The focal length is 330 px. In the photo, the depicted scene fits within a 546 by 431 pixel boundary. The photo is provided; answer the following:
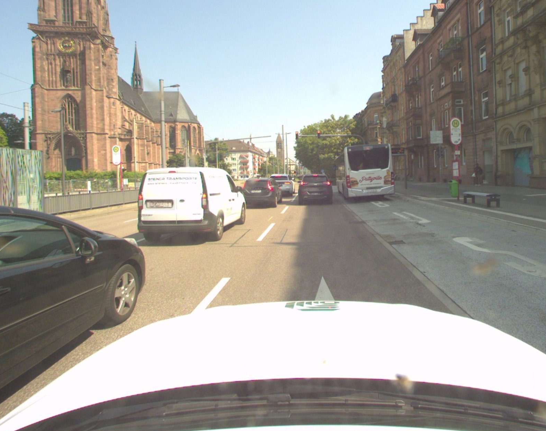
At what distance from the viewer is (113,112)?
7831cm

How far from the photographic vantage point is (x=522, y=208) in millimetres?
10215

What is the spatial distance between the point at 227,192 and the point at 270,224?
2.11 m

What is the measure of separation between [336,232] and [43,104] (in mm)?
80177

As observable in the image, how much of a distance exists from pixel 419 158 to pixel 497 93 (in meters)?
18.1

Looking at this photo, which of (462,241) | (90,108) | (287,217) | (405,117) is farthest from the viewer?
(90,108)

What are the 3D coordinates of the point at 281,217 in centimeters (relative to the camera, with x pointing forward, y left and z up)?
(1259, -39, -7)

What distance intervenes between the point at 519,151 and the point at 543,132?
4258 mm

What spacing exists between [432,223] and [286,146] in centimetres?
5746

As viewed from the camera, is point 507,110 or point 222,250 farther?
point 507,110

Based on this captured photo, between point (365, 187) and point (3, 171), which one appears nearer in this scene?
point (3, 171)

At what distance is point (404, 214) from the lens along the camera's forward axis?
453 inches

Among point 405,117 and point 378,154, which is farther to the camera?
point 405,117

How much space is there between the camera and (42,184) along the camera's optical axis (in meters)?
14.5

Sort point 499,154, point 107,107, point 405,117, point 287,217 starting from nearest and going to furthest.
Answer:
1. point 287,217
2. point 499,154
3. point 405,117
4. point 107,107

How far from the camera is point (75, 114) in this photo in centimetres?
7154

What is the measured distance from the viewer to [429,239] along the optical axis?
7.25 metres

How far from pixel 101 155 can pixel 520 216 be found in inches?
3037

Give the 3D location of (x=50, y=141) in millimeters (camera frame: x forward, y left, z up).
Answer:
(69857, 43518, 14796)

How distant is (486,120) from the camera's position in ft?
75.5

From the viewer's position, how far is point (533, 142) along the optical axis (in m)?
18.2

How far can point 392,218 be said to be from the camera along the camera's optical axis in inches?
427

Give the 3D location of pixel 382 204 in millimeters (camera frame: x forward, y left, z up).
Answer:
(15610, -5274, 516)
